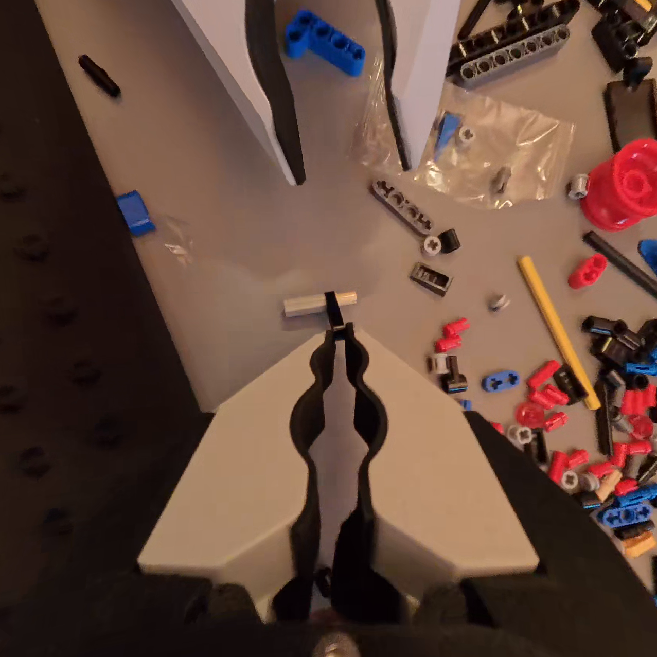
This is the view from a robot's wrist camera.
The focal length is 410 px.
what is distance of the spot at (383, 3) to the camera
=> About 10.6 centimetres
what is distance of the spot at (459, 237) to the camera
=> About 18.0 centimetres
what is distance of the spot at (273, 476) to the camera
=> About 7.6 centimetres
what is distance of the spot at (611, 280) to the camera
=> About 18.5 centimetres
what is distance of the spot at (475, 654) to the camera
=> About 4.5 centimetres
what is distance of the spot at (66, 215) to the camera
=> About 14.7 centimetres
